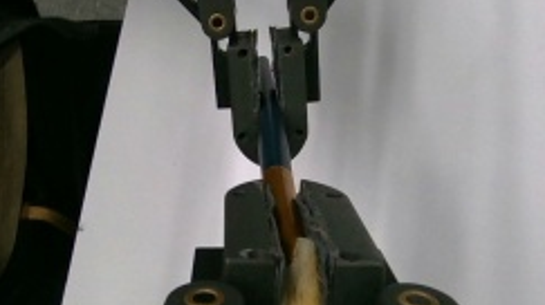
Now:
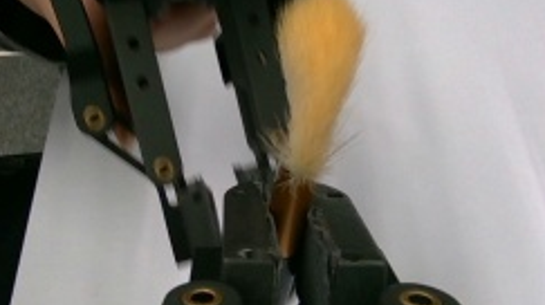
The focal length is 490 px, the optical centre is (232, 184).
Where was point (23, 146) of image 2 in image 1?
[94, 15]
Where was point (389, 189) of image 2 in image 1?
[494, 89]
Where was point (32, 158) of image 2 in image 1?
[107, 24]
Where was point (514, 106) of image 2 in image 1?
out of view
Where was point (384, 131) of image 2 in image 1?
[500, 21]
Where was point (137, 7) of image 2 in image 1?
moved
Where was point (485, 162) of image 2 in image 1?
out of view
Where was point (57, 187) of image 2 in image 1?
[134, 52]
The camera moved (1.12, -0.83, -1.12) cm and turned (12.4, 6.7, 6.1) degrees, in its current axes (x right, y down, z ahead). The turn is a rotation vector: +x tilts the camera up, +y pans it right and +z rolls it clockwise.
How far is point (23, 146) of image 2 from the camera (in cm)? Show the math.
Match in image 1: (94, 15)
Lens distortion: small
Without the rotation = (94, 15) rotated by (-12.4, -6.7, -6.1) degrees = (26, 141)
Shift in y = 141 - 146 = -5 px, too small to triangulate
Depth ≈ 101.4 cm
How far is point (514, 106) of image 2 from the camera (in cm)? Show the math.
Match in image 1: out of view, so can't triangulate
Depth ≈ 30.5 cm
